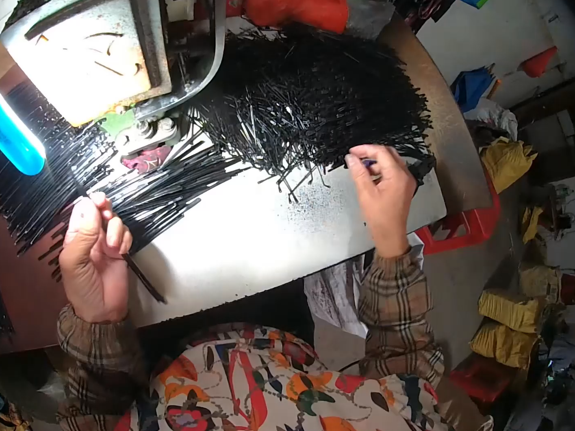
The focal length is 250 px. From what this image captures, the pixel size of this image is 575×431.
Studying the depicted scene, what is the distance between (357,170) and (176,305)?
11.15 inches

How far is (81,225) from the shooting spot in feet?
0.55

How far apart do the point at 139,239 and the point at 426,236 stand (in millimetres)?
1358

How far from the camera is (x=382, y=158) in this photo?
27.9cm

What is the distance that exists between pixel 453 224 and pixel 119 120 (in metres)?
1.76

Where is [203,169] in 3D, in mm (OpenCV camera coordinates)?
(-107, -60, 305)

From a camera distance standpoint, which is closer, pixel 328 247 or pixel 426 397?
pixel 426 397

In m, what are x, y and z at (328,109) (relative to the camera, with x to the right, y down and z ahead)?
(0.062, -0.152, 0.333)

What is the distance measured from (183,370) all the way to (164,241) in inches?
7.16

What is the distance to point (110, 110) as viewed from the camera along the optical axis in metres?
0.15

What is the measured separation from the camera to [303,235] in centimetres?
33.6

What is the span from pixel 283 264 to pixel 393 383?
0.21 m

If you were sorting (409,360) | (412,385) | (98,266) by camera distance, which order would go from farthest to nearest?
(409,360), (412,385), (98,266)

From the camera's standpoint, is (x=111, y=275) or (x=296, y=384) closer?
(x=111, y=275)

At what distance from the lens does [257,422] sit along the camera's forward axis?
179 millimetres

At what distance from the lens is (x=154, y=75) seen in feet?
0.46

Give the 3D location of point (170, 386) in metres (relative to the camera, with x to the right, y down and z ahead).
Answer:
(-0.136, 0.207, 0.225)

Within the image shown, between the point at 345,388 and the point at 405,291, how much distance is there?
0.449ft

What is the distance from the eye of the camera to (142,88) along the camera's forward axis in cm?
14.1

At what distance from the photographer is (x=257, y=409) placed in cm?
19.8

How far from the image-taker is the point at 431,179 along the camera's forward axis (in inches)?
17.21

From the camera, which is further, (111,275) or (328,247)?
(328,247)

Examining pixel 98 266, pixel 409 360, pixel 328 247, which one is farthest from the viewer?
pixel 328 247
